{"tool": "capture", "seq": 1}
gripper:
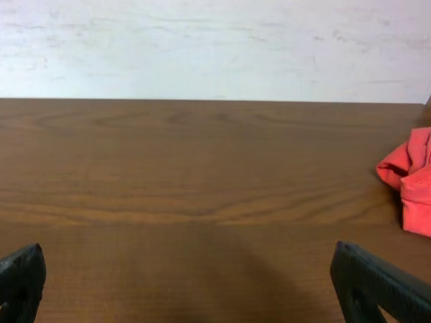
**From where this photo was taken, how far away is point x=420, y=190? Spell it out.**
Thirty-five centimetres

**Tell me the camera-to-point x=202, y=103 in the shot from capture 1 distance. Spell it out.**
Sixty centimetres

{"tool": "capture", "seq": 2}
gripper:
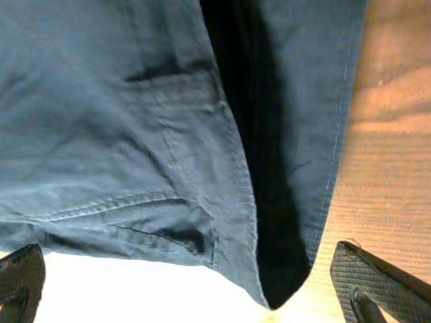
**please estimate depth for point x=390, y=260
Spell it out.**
Twenty-one centimetres

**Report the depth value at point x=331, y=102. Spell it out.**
Seventeen centimetres

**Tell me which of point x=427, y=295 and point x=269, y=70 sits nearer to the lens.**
Point x=427, y=295

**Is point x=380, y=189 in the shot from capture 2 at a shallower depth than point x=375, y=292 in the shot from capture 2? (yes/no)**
No

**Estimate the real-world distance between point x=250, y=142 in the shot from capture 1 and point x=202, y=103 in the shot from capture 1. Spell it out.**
Seventeen centimetres

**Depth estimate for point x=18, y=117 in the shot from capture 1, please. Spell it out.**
Forty-nine centimetres

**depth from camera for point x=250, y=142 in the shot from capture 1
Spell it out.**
Forty-nine centimetres

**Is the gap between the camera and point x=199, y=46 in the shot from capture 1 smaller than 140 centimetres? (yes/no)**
Yes

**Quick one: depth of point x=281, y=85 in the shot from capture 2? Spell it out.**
Seventeen centimetres

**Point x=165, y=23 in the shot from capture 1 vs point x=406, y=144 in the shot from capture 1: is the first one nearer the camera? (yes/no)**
No

